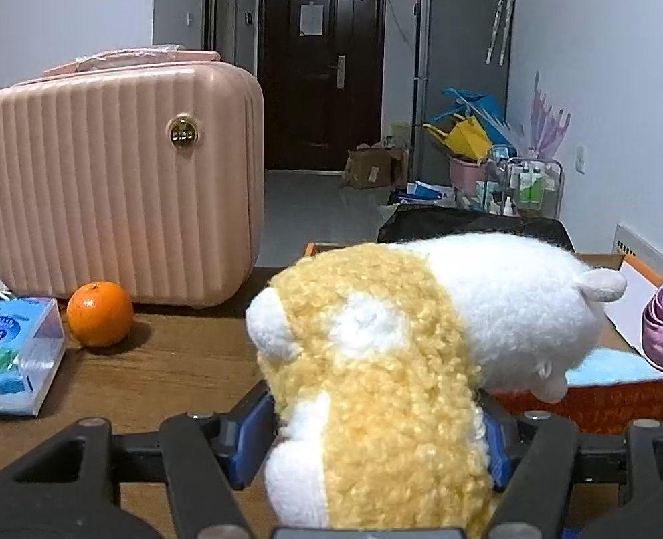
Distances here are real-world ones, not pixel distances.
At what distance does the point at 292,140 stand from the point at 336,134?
43.2cm

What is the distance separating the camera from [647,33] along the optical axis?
1125 millimetres

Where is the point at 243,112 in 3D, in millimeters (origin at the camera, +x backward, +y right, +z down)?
(-441, -83, -143)

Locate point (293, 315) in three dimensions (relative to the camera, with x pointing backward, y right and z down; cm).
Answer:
(-12.5, -1.0, 1.2)

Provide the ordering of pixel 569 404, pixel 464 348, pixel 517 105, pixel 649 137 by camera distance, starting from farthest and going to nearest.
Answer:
1. pixel 517 105
2. pixel 649 137
3. pixel 569 404
4. pixel 464 348

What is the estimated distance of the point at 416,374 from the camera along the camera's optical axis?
4.50 inches

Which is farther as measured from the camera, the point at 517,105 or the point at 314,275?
the point at 517,105

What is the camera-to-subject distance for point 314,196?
395.2 centimetres

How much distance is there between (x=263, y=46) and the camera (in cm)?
442.6

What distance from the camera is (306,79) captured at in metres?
4.526

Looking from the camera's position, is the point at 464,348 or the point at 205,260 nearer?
the point at 464,348

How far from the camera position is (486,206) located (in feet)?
7.515

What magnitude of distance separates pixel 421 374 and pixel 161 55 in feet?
1.546

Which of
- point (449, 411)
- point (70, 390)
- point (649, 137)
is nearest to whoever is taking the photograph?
point (449, 411)

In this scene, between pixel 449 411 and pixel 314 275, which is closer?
pixel 449 411

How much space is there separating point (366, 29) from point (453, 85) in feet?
6.437

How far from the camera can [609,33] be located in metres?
1.384

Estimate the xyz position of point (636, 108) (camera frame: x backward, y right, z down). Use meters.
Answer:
(-1.253, 0.912, -0.494)

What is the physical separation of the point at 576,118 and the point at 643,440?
6.490 ft

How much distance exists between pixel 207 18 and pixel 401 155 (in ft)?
6.464

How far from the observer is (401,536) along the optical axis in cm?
6.0

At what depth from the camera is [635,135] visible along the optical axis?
1275mm

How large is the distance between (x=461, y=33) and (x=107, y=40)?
6.687 ft
